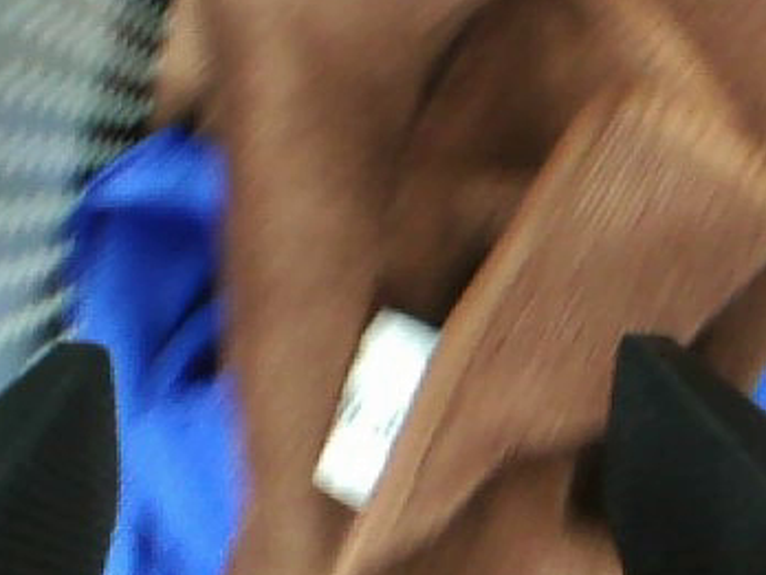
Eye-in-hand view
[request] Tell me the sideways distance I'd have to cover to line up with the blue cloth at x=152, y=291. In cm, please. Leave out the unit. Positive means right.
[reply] -3.9
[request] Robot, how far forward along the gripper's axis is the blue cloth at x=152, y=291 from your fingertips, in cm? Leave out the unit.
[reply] 8.9
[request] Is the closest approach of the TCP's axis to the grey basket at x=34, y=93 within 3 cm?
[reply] no
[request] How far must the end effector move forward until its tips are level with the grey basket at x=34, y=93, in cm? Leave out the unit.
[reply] 6.4
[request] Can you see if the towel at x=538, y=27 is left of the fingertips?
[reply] no
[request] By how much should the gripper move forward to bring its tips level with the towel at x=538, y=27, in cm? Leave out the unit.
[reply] 9.5
